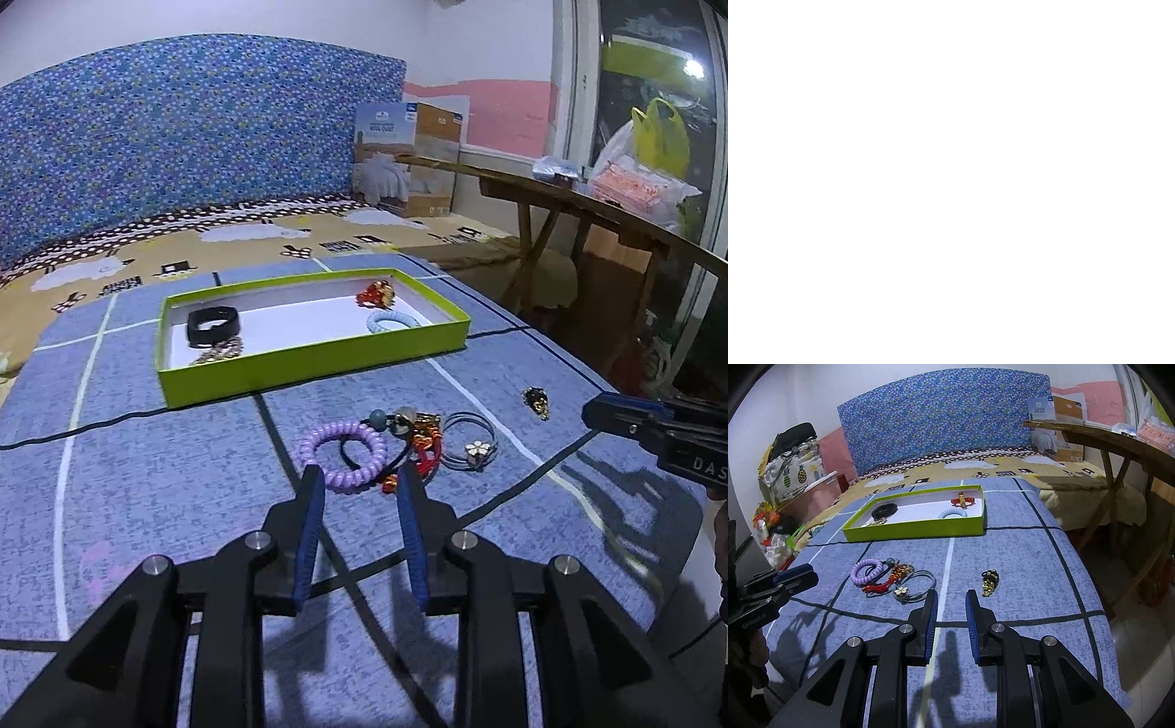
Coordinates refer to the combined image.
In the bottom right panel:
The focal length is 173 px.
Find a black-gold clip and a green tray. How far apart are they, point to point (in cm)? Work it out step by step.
Black-gold clip: at (989, 581), depth ≈ 18.6 cm
Green tray: at (912, 532), depth ≈ 28.0 cm
Difference in the image plane ≈ 12.4 cm
Depth difference = 28.0 − 18.6 = 9.4 cm
Straight-line distance = √(difference in the image plane² + depth difference²) = √(12.4² + 9.4²) = 15.6 cm
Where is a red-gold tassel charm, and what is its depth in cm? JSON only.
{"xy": [893, 578], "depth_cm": 21.1}
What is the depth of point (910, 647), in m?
0.069
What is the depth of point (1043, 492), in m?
0.545
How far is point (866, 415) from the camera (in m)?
1.035
